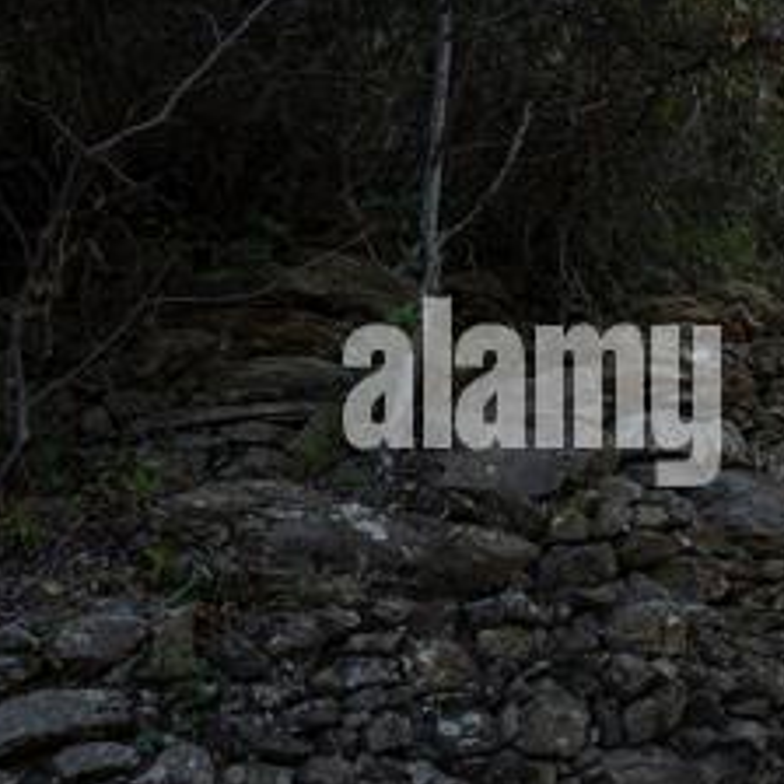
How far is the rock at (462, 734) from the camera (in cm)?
337.8
